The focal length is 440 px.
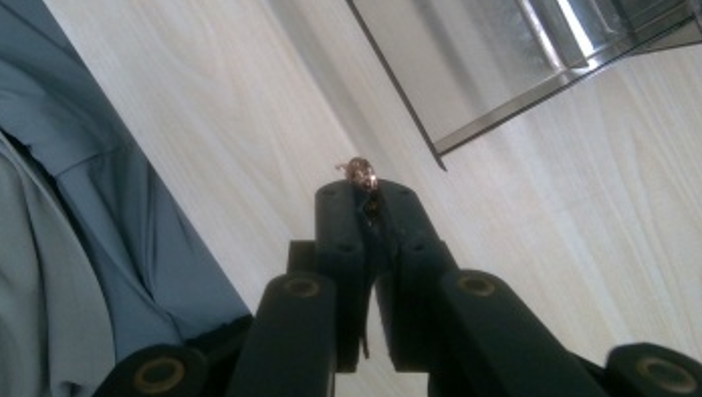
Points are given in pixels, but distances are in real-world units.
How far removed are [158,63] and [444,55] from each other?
0.558 ft

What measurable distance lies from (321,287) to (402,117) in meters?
0.20

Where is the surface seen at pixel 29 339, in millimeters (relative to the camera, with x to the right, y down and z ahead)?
(-219, 96, 285)

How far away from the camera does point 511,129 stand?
0.26 meters

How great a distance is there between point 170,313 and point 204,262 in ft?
0.18

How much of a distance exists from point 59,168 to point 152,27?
0.11 metres

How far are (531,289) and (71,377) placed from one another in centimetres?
33.1

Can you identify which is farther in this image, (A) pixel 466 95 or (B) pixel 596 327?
(B) pixel 596 327

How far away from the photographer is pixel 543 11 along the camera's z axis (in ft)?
0.81

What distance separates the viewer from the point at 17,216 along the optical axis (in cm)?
27.9

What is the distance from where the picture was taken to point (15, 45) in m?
0.29

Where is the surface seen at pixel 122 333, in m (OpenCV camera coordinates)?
(-0.175, 0.104, 0.326)

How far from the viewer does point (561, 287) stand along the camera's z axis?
0.910 ft

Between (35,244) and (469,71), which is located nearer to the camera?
(469,71)

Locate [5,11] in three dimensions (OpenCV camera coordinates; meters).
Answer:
(-0.242, -0.132, 0.285)

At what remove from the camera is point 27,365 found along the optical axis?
289 millimetres

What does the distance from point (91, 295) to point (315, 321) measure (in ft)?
1.01

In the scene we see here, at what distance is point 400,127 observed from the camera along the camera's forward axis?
258mm

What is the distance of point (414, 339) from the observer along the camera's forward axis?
80 mm

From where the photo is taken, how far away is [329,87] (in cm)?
25.7
